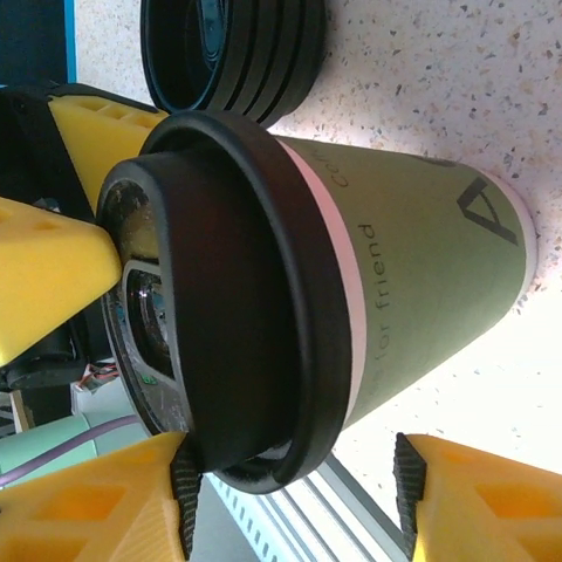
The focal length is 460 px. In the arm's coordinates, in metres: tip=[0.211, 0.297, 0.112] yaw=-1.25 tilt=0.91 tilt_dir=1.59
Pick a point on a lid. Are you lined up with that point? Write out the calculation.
Lid: pixel (231, 293)
Spot straight below the gripper: (297, 456)
Offset right in the picture ~ 0.002 m
Offset up in the picture ~ 0.036 m
Picture right, in the arm's axes = (cos(yaw), sin(yaw)) = (cos(-1.25), sin(-1.25)) = (0.315, -0.949)
Picture up, in the arm's axes = (-sin(yaw), cos(yaw)) = (0.949, 0.315)
Move = offset right * picture right + offset up * picture up = 0.002 * (0.315, -0.949) + 0.036 * (0.949, 0.315) = (0.035, 0.009) m
Goal = tip + move = (0.211, 0.297) + (0.035, 0.009) = (0.246, 0.306) m
Length of the move = sqrt(0.035**2 + 0.009**2) = 0.036 m
Lined up (within 0.02 m)? 0.036 >= 0.02, so no
